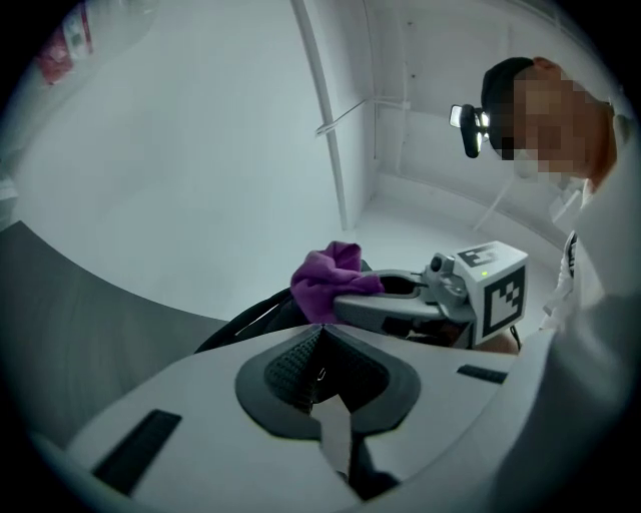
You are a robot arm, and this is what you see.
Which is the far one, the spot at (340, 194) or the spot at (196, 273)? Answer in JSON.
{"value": "spot at (340, 194)"}
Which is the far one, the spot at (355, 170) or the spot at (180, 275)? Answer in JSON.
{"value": "spot at (355, 170)"}
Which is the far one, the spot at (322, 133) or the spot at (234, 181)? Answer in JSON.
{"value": "spot at (322, 133)"}
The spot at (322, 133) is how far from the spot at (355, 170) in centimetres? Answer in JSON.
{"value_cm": 67.8}
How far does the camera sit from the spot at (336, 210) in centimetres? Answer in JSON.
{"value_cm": 156.1}
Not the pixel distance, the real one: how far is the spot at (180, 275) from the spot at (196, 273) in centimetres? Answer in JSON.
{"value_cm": 7.0}
